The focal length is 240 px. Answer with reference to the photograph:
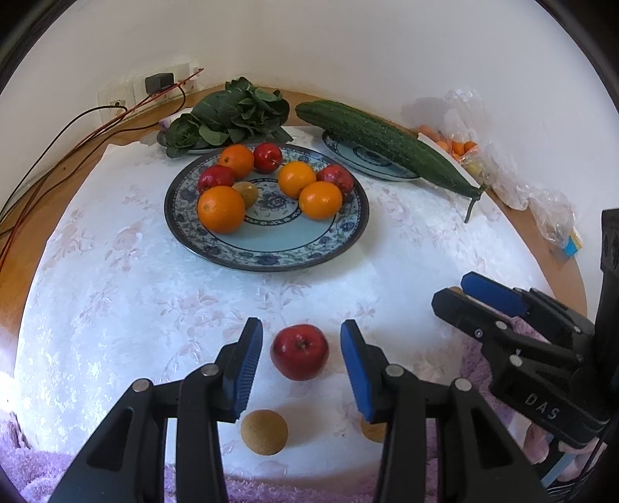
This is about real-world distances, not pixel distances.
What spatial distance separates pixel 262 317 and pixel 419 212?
0.667 feet

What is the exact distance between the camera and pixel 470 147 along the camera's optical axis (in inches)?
13.24

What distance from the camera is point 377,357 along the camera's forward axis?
85 millimetres

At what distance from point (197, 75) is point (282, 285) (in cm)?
58.0

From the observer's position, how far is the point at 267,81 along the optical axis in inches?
20.55

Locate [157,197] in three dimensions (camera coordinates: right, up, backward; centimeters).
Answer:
(-14.0, 6.5, -19.6)

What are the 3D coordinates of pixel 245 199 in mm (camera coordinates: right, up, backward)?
(-42, 51, -178)

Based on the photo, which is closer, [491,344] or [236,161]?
[491,344]

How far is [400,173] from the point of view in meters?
0.275

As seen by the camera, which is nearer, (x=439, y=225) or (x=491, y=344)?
(x=491, y=344)

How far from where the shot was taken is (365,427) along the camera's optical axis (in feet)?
0.326

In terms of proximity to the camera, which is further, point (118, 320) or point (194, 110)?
point (194, 110)

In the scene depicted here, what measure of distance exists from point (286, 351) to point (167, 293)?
0.093 metres

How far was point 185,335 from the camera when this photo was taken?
0.423 feet

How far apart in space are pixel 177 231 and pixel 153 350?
3.28 inches

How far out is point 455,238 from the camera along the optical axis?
223 mm

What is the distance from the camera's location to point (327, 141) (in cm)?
28.5
